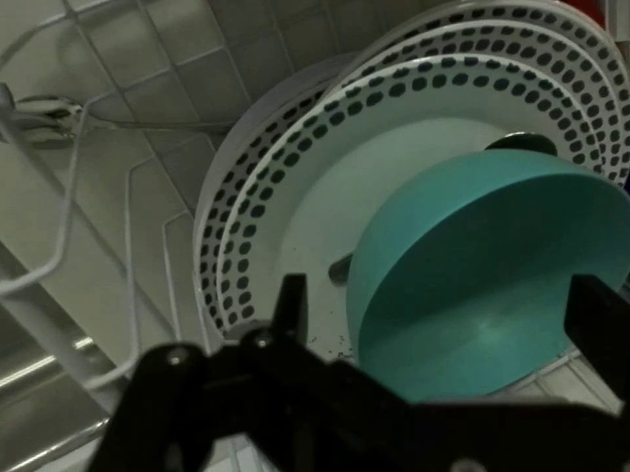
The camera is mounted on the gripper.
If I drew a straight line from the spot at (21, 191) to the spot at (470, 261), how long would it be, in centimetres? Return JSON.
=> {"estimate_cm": 27.2}
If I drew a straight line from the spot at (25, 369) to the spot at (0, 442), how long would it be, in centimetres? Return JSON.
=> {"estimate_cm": 6.7}
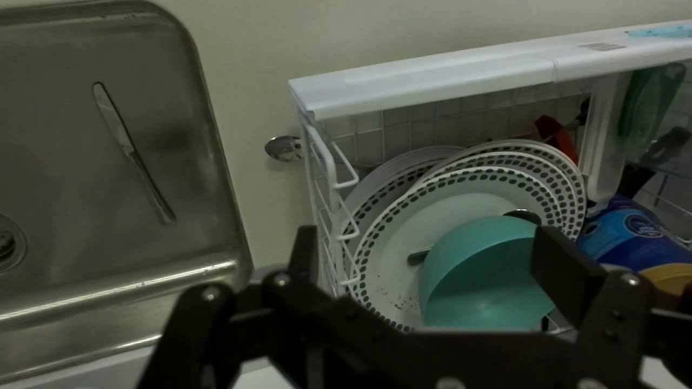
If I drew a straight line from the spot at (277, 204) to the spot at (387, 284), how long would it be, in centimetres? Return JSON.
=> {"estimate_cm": 16.1}
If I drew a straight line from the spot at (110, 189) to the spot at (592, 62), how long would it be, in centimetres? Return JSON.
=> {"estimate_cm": 58.2}
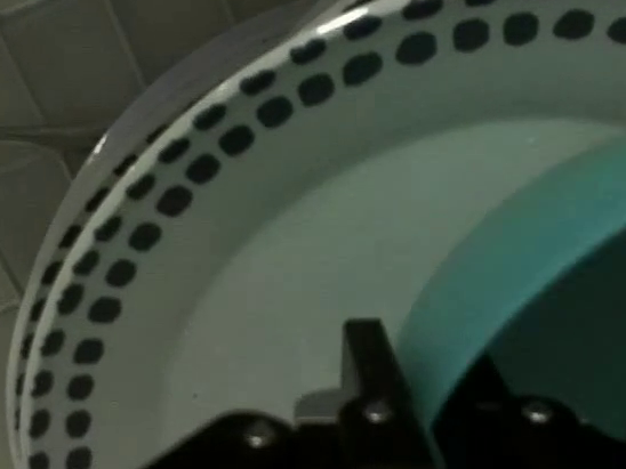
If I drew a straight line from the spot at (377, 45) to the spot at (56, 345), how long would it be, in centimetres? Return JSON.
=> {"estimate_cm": 10.1}
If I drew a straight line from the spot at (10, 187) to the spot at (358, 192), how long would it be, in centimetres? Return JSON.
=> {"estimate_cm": 13.1}
